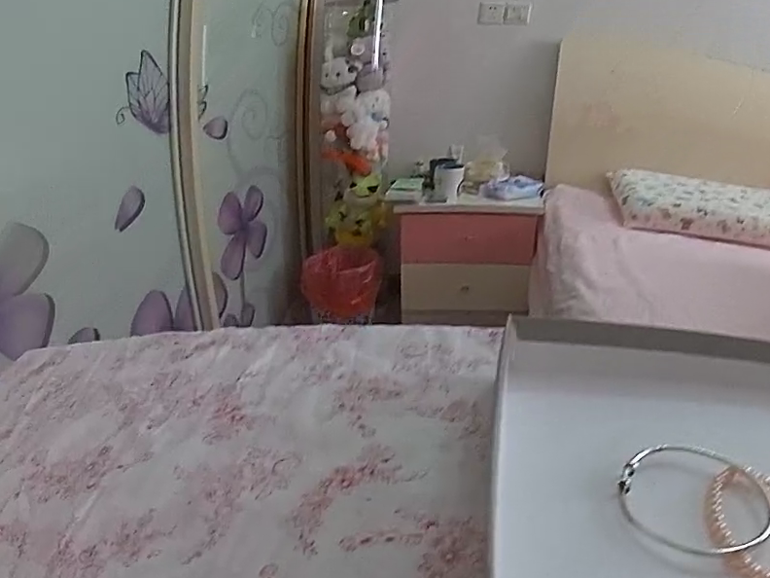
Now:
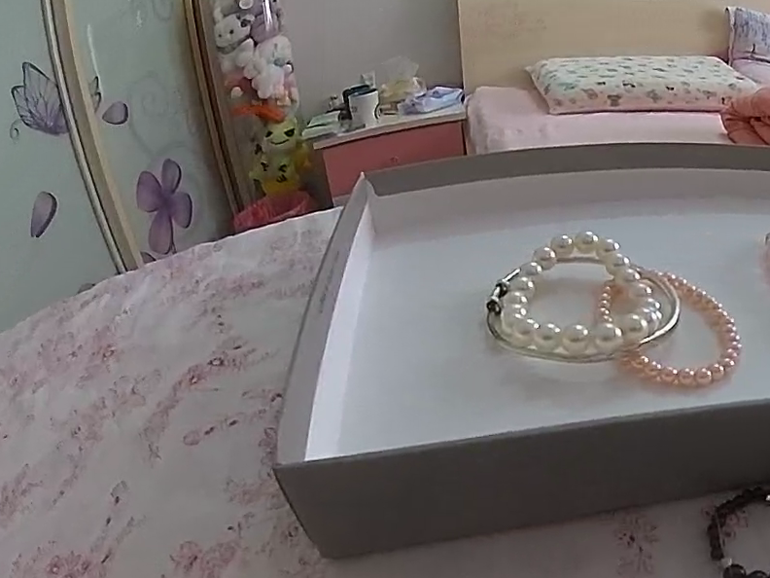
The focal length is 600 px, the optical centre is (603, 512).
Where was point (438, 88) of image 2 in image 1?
[521, 177]
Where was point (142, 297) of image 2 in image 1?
[268, 364]
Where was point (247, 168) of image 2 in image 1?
[324, 213]
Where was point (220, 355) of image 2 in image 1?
[369, 464]
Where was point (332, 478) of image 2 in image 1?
out of view
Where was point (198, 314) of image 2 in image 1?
[335, 406]
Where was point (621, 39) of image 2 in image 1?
[700, 162]
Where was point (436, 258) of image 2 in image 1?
[567, 416]
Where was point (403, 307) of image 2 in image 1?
[544, 463]
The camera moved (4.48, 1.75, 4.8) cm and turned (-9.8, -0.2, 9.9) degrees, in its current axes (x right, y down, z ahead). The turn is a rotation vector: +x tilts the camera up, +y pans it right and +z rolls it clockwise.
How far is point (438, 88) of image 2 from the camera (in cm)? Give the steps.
In image 1: (521, 177)
Lens distortion: too large to triangulate
Estimated depth ≈ 152.5 cm
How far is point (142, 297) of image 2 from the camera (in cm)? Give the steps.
In image 1: (268, 364)
Lens distortion: too large to triangulate
Estimated depth ≈ 24.9 cm
